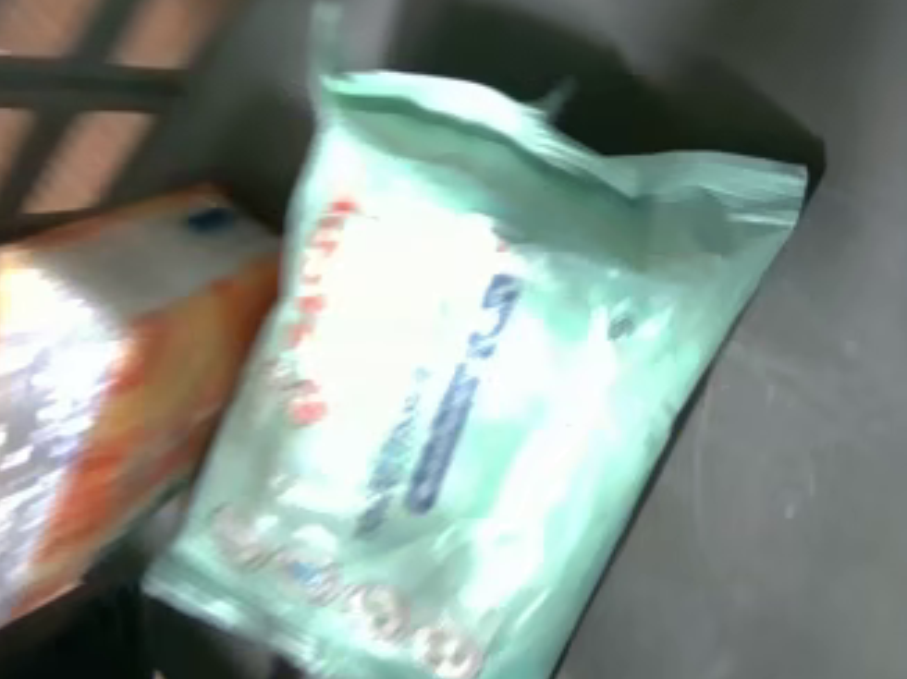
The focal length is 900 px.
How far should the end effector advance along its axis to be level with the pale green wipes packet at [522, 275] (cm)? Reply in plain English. Moving straight along its axis, the tool tip reaches the level of the pale green wipes packet at [522, 275] after 5.4 centimeters.
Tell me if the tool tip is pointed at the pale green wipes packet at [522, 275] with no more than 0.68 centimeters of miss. No.
